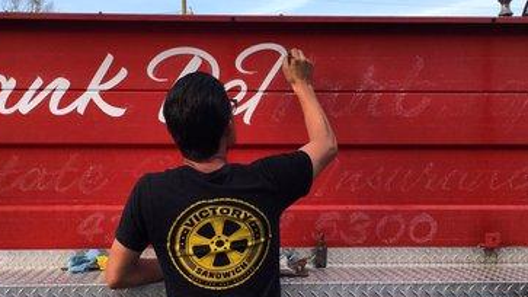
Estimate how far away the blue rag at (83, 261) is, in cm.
233.2
